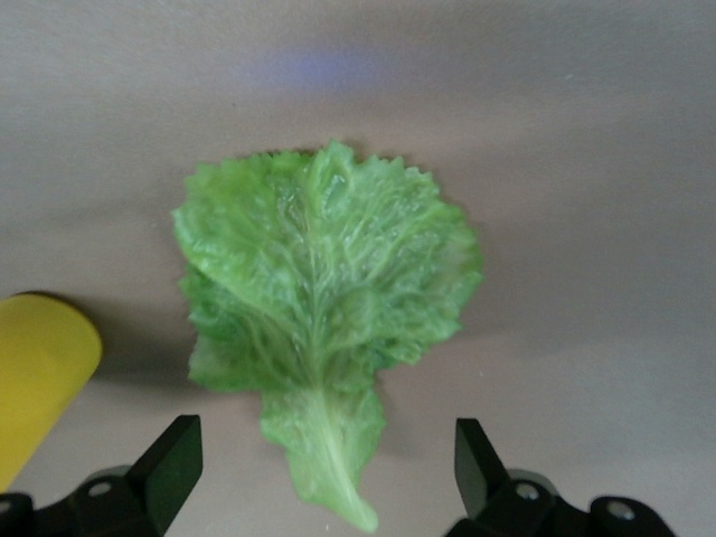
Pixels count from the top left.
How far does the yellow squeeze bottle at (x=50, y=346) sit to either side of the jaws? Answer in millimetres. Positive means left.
107
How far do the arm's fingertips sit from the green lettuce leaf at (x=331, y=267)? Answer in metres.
0.061
